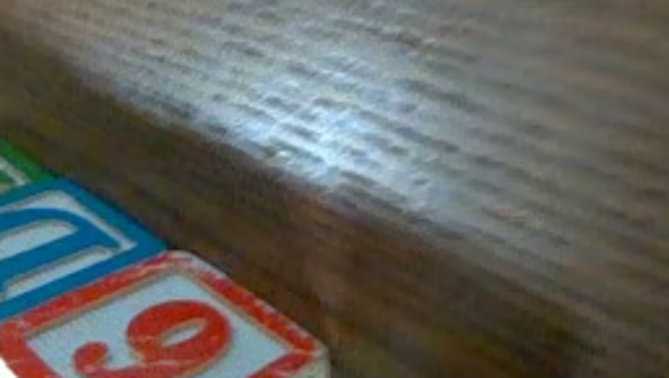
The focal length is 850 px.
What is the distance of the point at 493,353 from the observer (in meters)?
0.083

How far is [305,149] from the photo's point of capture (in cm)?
9.3

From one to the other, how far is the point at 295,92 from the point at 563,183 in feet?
0.107

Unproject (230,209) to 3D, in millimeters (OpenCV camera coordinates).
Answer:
(-13, 3, 107)

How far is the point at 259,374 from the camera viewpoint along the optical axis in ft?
0.313

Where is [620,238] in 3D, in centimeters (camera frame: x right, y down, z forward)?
(2.4, 0.4, 6.9)

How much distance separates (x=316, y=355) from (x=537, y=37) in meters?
0.048

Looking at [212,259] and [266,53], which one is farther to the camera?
[212,259]

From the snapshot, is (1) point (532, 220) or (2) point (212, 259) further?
(2) point (212, 259)

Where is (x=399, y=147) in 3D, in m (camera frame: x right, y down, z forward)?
(0.006, -0.004, 0.083)

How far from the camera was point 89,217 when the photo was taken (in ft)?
0.410

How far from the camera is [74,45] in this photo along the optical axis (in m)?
0.123

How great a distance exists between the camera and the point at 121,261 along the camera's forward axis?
0.376ft

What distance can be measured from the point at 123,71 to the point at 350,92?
0.042m

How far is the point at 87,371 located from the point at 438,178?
0.145 feet

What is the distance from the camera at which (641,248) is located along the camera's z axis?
0.068m

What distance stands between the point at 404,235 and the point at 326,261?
0.044 feet

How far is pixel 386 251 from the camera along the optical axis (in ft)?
0.293

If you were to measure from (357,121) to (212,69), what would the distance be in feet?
0.077

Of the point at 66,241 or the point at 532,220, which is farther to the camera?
the point at 66,241

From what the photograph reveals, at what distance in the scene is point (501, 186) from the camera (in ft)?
0.249
